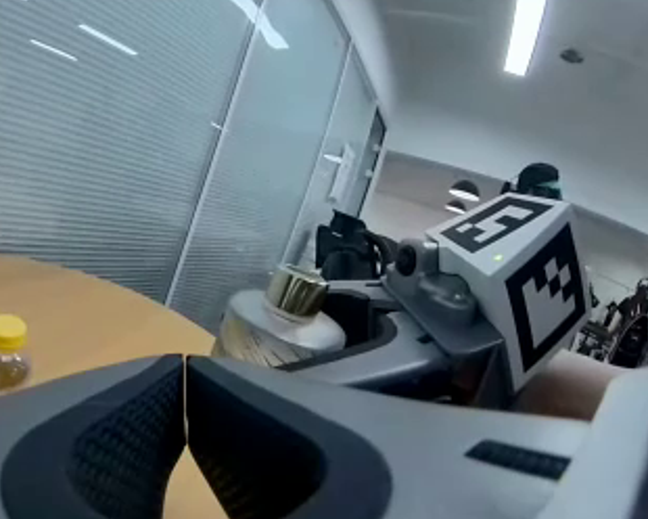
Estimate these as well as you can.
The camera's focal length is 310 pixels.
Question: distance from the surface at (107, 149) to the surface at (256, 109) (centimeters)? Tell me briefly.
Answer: It's about 79 cm.

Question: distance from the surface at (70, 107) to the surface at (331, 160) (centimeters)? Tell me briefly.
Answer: It's about 204 cm.

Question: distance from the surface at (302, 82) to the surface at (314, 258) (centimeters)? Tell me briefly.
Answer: It's about 150 cm.

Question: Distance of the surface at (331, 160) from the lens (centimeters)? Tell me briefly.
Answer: Somewhere near 246 cm.

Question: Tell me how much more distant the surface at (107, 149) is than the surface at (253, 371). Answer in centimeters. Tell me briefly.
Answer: Roughly 65 cm farther from the camera.

